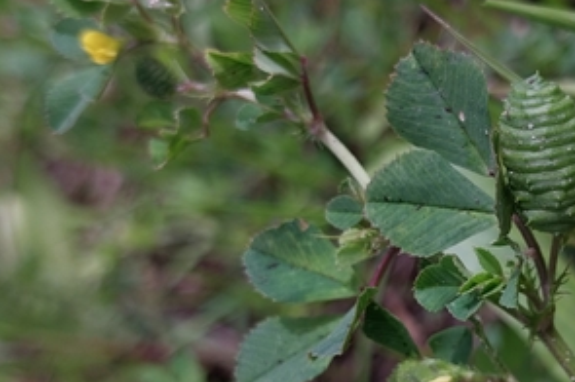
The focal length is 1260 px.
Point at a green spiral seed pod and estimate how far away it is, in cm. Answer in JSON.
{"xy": [548, 156], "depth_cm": 10.8}
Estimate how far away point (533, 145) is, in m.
0.109
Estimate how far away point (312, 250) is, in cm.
12.8
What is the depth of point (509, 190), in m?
0.113
